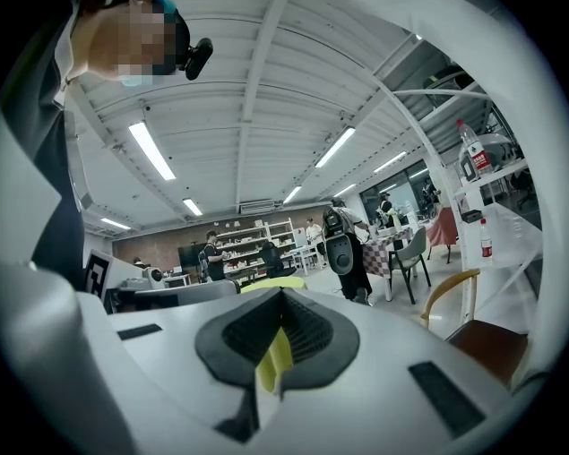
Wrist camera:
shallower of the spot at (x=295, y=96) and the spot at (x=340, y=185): the spot at (x=295, y=96)
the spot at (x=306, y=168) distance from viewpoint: 3.6 m
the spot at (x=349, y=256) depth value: 1.4 m
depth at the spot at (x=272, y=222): 5.3 m
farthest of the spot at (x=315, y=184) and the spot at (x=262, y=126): the spot at (x=315, y=184)
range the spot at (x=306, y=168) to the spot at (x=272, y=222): 2.5 m
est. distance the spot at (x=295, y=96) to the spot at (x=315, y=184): 3.5 m
